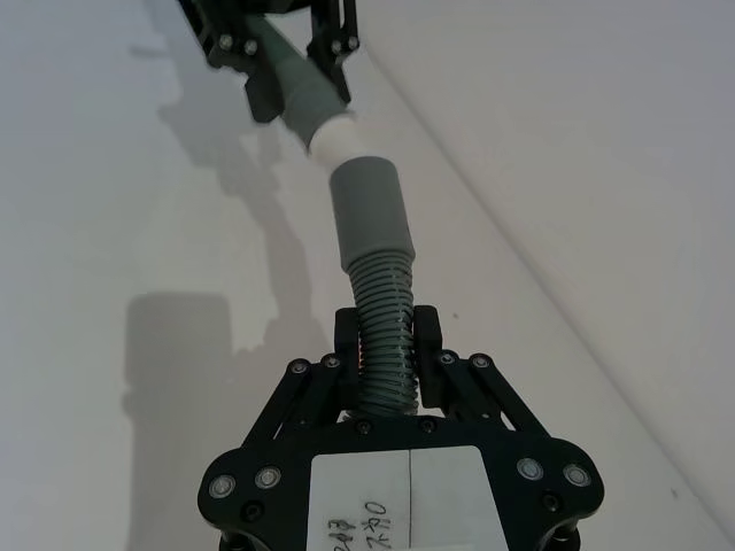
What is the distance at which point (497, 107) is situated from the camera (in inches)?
20.58

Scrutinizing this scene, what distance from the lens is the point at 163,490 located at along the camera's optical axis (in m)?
0.226

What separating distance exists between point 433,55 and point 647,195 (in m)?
0.300

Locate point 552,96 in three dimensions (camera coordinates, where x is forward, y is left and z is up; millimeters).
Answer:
(477, -195, 190)

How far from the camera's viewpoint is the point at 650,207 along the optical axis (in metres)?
0.433

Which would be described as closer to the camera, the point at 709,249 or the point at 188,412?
the point at 188,412

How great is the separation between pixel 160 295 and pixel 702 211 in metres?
0.452

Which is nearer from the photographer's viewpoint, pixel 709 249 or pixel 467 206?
pixel 709 249

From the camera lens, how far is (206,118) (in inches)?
14.88

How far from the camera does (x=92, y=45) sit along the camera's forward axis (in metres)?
0.362

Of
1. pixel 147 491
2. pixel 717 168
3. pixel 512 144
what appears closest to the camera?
pixel 147 491

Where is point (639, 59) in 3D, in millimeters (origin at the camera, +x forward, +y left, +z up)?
(412, -248, 200)

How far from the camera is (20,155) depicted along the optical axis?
0.288m

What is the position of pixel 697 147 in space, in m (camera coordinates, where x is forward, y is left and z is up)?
(0.395, -0.290, 0.113)

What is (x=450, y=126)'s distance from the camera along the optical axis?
0.571 metres

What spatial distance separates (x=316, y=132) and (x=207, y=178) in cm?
19.9

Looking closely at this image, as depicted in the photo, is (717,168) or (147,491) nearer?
(147,491)

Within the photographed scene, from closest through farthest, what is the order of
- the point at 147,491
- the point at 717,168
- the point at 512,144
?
the point at 147,491 → the point at 717,168 → the point at 512,144

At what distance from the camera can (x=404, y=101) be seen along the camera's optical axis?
22.31 inches

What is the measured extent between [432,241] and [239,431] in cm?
27.7

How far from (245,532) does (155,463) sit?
0.165m

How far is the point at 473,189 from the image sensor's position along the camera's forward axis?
1.800ft

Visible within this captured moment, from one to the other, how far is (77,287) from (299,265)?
0.464ft
